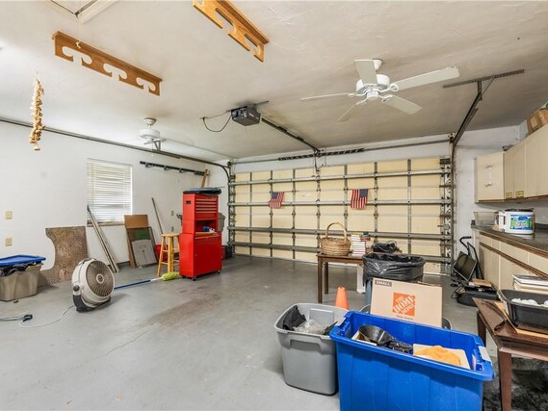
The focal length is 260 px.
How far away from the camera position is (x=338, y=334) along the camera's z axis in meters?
1.64

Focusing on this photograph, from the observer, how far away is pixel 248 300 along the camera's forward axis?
3767 millimetres

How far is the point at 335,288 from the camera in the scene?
4486mm

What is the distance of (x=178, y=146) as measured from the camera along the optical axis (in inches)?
243

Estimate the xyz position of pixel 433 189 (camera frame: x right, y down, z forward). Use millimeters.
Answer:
(3245, -336, 5600)

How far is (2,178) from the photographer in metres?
4.01

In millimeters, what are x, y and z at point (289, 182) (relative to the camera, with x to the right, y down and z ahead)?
(383, -611, 7009)

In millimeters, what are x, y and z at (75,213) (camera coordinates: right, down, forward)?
(-3889, 149, 4966)

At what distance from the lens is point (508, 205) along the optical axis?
5.12 metres

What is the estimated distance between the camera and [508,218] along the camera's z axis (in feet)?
12.1

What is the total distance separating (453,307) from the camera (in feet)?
11.8

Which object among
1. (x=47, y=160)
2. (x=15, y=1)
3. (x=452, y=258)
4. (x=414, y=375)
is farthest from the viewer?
(x=452, y=258)

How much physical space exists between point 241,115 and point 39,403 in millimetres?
3505

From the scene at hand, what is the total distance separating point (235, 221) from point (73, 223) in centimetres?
400

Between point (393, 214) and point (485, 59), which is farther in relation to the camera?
point (393, 214)

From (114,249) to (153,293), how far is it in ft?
7.54

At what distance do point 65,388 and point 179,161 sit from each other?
6.09 metres

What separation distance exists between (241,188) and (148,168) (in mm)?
2540

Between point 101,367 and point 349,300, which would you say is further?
point 349,300

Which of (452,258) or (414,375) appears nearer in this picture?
(414,375)

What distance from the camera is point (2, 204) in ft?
13.2

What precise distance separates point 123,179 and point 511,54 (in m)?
6.68

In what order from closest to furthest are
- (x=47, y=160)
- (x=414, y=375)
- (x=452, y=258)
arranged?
(x=414, y=375)
(x=47, y=160)
(x=452, y=258)
